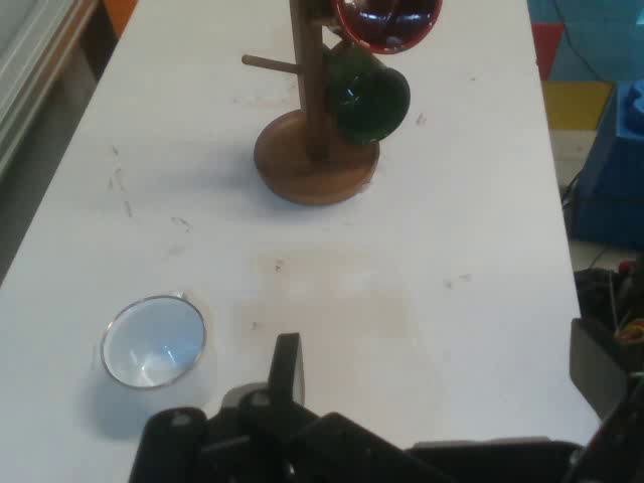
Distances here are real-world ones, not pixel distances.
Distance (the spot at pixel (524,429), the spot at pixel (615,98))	85.4 cm.
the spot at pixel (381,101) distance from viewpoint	63.5 cm.
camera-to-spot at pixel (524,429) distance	54.0 cm.
